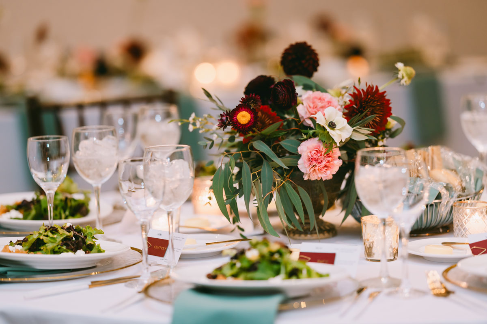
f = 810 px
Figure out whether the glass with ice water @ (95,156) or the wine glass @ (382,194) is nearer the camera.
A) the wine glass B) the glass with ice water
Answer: A
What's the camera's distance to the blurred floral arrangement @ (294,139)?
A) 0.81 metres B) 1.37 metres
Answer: B
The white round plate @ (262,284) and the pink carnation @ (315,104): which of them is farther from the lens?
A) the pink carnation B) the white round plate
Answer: A
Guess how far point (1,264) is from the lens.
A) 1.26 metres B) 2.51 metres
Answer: A
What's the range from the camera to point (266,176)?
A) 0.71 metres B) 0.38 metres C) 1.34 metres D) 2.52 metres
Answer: C
